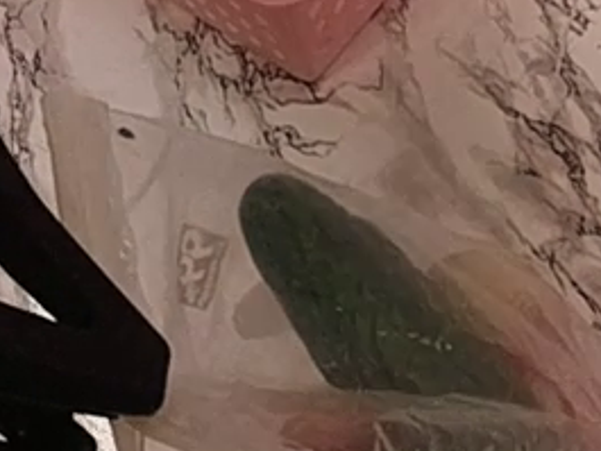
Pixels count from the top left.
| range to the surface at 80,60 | 41 centimeters |
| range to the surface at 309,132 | 37 centimeters |
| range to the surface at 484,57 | 37 centimeters |
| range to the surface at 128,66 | 40 centimeters |
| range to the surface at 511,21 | 37 centimeters |
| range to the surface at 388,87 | 37 centimeters |
